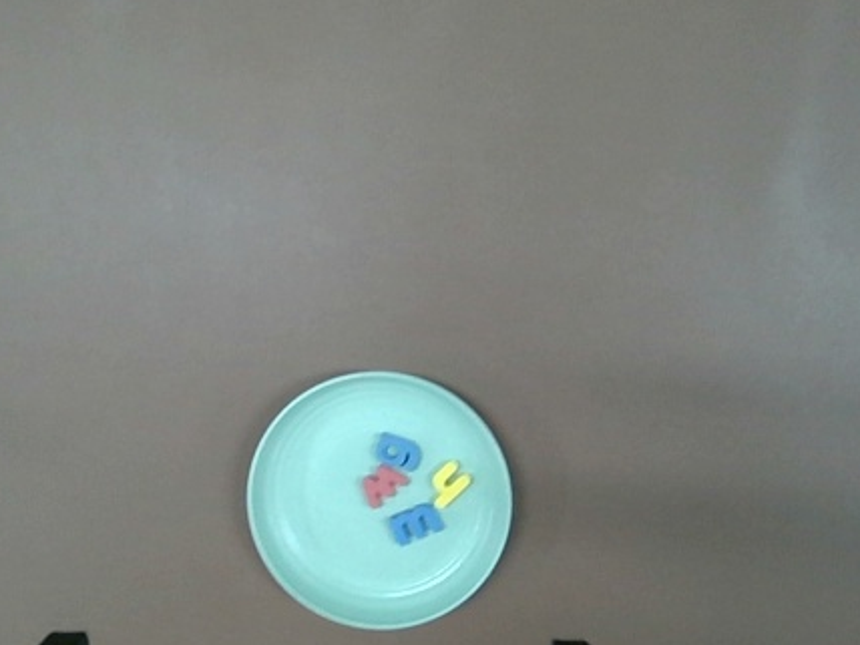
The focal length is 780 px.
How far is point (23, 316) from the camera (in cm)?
62.0
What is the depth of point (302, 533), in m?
0.618
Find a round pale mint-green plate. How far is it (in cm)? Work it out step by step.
Location: (330, 547)
Endpoints: (248, 500), (511, 500)
Apparent size = 511 - 248 = 263 px
Actual size ~ 20.0 cm
Distance from the camera = focal length * actual size / apparent size = 780 * 20.0 / 263 = 59.3 cm
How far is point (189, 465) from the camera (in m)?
0.623
